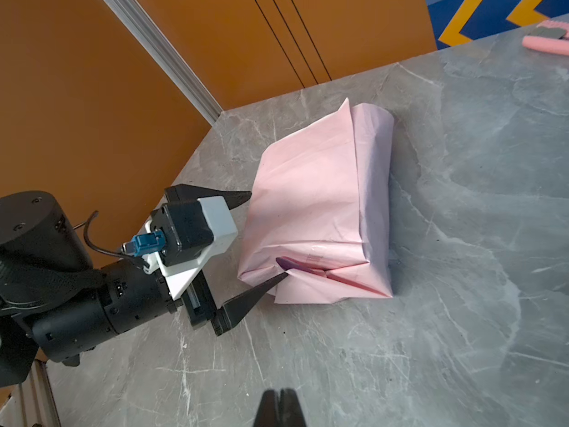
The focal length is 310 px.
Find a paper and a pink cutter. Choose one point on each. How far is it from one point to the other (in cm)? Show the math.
Paper: at (316, 224), depth ~ 28.2 cm
Pink cutter: at (562, 38), depth ~ 31.8 cm
Offset across the image ~ 31.8 cm
Depth offset = 31.8 - 28.2 = 3.6 cm
Straight-line distance = sqrt(offset across the image**2 + depth offset**2) = sqrt(31.8**2 + 3.6**2) = 32.0 cm
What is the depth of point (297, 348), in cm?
31.3
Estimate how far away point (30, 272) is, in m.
0.199
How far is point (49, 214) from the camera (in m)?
0.203
